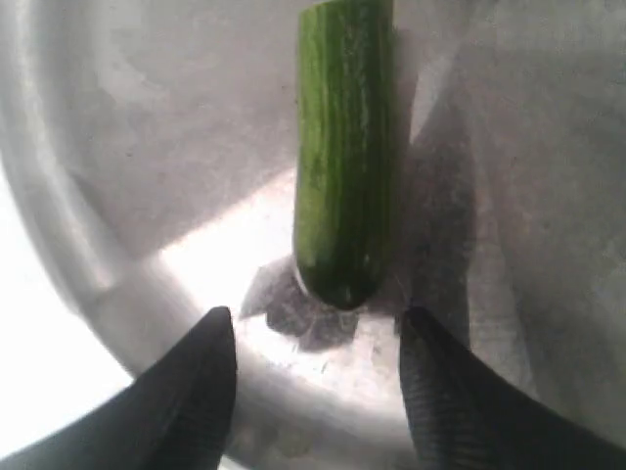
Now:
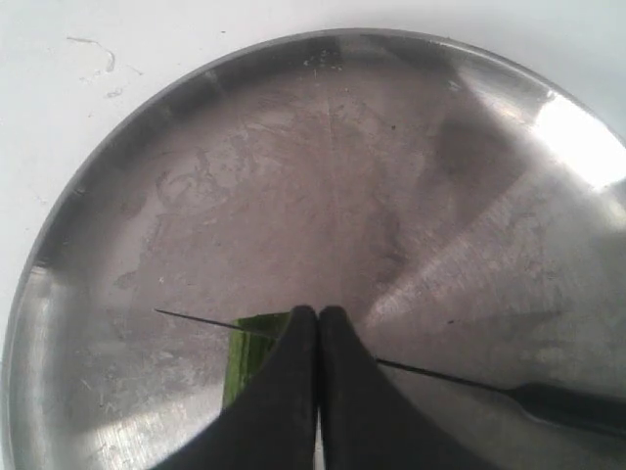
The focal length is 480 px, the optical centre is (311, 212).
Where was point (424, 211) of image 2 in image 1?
out of view
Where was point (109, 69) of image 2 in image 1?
out of view
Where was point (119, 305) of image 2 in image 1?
[131, 23]
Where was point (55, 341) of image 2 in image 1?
[56, 73]
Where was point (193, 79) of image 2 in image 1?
out of view
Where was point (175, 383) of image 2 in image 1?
[220, 124]
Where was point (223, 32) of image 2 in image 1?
out of view
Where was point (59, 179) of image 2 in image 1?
out of view
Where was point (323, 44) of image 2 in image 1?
out of view
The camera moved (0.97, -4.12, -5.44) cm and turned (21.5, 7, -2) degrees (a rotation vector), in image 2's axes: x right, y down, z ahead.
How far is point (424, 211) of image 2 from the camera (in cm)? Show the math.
Same point in image 1: out of view, so can't triangulate
Depth ≈ 20.1 cm
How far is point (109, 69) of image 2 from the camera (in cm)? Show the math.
Same point in image 1: out of view, so can't triangulate
Depth ≈ 24.1 cm
